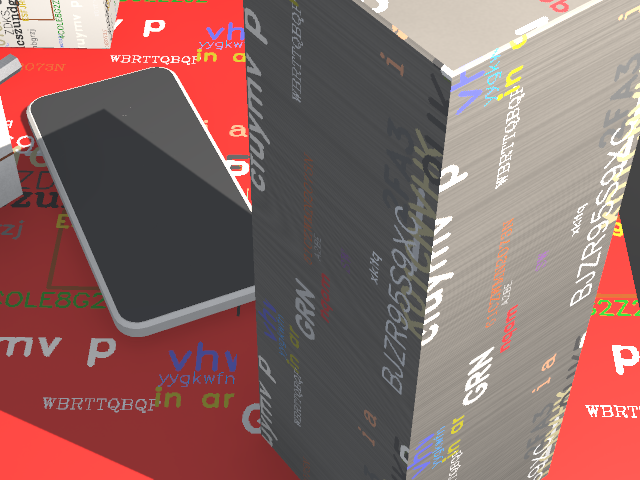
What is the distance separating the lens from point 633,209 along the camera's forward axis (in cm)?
105.8

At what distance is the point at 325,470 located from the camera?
410mm

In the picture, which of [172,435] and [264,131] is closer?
[264,131]

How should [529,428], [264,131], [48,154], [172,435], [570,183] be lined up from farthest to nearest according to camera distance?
1. [48,154]
2. [172,435]
3. [529,428]
4. [264,131]
5. [570,183]

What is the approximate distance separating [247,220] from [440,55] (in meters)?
0.264

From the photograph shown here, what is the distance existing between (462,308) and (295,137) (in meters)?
0.061

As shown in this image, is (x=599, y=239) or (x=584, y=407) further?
(x=584, y=407)

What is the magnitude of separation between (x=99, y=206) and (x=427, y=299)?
9.65 inches

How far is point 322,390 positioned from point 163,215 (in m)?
0.156

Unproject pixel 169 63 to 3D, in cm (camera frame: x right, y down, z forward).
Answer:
(-7.2, -8.4, 59.0)

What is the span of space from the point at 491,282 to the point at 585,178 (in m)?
0.035

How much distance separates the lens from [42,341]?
18.73 inches

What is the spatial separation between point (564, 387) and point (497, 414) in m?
0.033

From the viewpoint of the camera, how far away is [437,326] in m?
0.312

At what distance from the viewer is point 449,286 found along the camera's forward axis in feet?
0.995

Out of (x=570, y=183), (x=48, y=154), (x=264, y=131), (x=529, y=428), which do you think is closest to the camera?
(x=570, y=183)

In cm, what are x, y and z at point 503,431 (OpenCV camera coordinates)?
(5.7, 5.9, 38.5)

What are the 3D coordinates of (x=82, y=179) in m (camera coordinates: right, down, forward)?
(-0.100, -0.026, 0.524)

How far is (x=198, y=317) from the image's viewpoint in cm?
48.1

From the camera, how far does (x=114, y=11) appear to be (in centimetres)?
60.7

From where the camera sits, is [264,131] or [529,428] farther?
[529,428]

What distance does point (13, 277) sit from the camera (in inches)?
19.59

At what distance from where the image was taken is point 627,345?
47.8 centimetres
